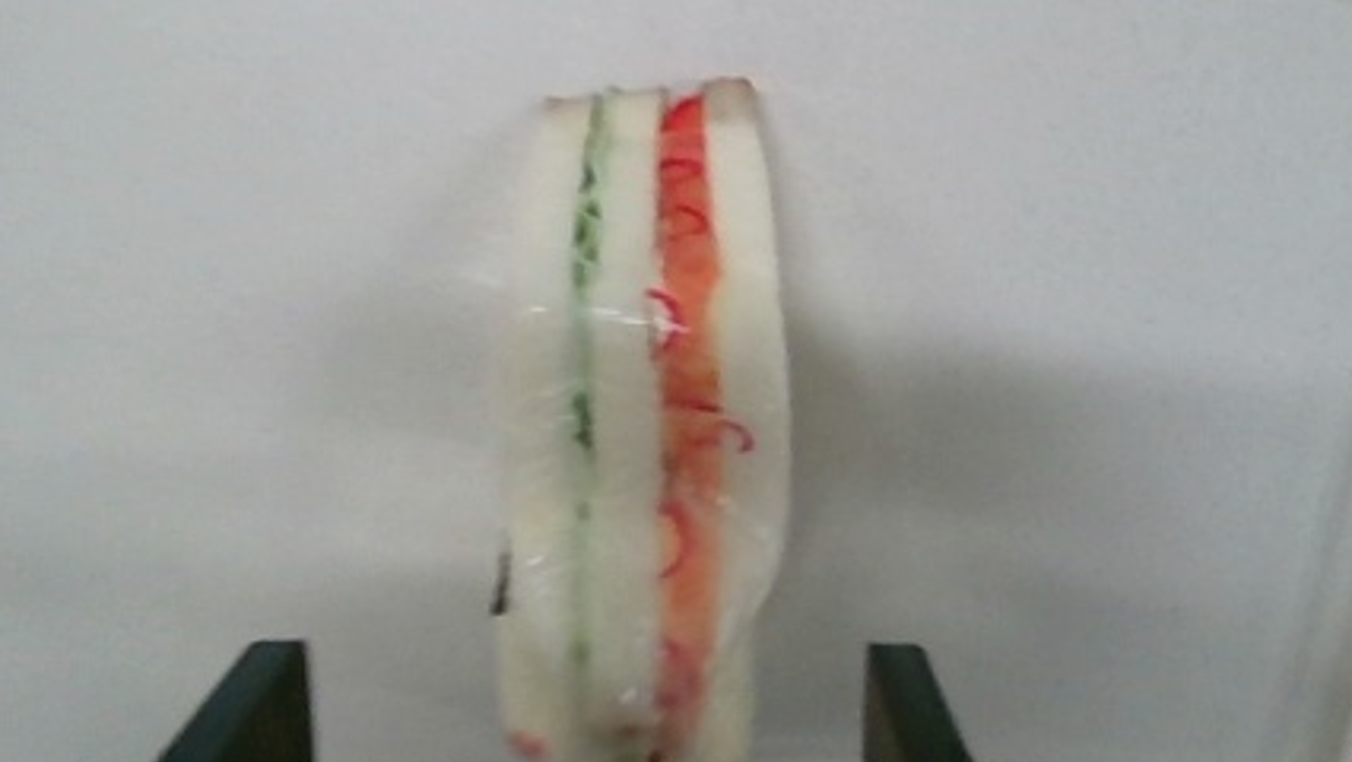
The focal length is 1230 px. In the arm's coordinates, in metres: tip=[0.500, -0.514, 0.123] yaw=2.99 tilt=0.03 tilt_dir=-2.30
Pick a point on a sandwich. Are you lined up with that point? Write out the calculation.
Sandwich: pixel (633, 496)
Spot straight below the gripper: (613, 533)
Gap right in the picture ≈ 0.004 m
Gap up in the picture ≈ 0.007 m
Picture right, in the arm's axes = (cos(yaw), sin(yaw)) = (cos(2.99), sin(2.99)) = (-0.989, 0.151)
Picture up, in the arm's axes = (-sin(yaw), cos(yaw)) = (-0.151, -0.989)
Move = gap right × picture right + gap up × picture up = 0.004 × (-0.989, 0.151) + 0.007 × (-0.151, -0.989) = (-0.005, -0.006) m
Goal = tip + move = (0.500, -0.514) + (-0.005, -0.006) = (0.495, -0.520) m
Distance to move = √((-0.005)² + (-0.006)²) = 0.008 m
Lined up (within 0.02 m)? 0.008 < 0.02, so yes
